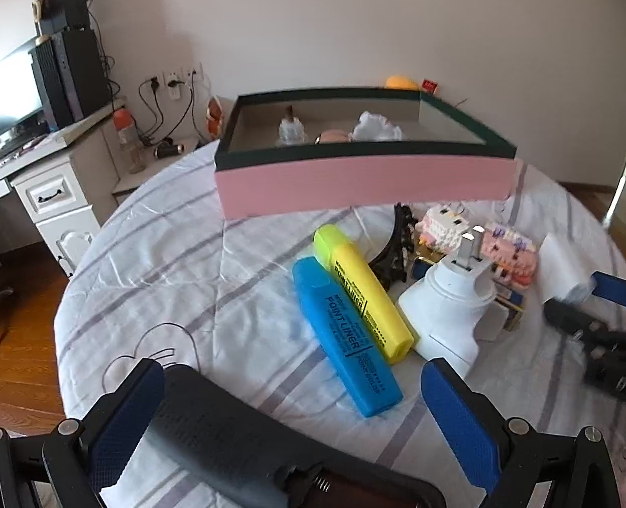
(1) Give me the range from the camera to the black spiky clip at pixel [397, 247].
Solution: 20.3 centimetres.
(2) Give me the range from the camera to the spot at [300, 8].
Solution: 96.9 centimetres.
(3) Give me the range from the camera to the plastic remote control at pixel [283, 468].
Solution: 9.7 centimetres.
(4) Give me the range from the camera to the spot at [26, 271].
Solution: 126.6 centimetres.
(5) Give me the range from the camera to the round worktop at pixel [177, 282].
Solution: 19.4 centimetres.
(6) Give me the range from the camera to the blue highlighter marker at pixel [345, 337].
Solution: 14.6 centimetres.
